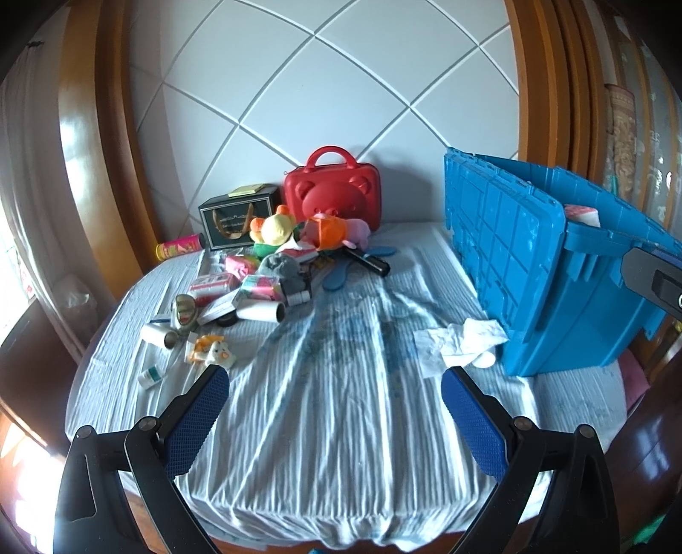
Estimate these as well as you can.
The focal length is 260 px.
If I drew a straight line from the red bear-faced case seen at (337,192) to the surface at (518,119), how long would it be?
Answer: 0.801 m.
Can you see whether the surface at (400,475) or the surface at (193,157) is farther from the camera?
Answer: The surface at (193,157).
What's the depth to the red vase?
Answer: No red vase visible.
